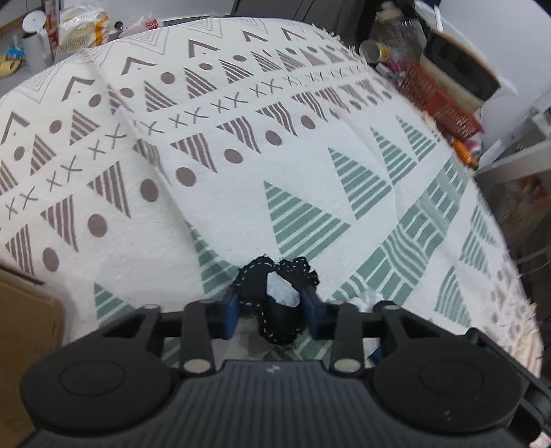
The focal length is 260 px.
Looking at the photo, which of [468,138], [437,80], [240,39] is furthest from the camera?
[468,138]

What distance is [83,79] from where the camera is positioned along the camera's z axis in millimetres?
178

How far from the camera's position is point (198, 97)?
0.214 meters

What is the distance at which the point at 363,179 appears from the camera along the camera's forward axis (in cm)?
23.3

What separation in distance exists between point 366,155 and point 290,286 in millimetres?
177

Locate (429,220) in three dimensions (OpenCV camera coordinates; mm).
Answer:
(171, -10, 242)

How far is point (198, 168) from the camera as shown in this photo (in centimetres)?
18.4

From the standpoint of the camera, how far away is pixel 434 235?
0.771 feet

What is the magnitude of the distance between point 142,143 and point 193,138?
0.151 ft

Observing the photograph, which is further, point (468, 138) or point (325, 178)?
point (468, 138)

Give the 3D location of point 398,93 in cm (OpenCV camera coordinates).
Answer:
(20.9, -22.6, 34.3)

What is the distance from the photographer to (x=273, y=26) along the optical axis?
12.16 inches

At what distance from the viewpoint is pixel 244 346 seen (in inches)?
5.55

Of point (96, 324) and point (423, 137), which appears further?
point (423, 137)

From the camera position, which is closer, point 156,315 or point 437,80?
point 156,315

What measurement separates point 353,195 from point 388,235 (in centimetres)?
4.8

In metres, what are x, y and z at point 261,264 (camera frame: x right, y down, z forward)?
(-0.006, 0.020, 0.143)

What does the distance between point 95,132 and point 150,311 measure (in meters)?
0.166

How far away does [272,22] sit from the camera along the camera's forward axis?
31.8cm

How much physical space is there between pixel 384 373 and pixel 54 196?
220 mm

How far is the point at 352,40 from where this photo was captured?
1.487 ft

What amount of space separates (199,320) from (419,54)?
61.8 centimetres

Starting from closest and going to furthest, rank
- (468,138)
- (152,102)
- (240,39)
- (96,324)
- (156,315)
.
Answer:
(156,315) → (96,324) → (152,102) → (240,39) → (468,138)
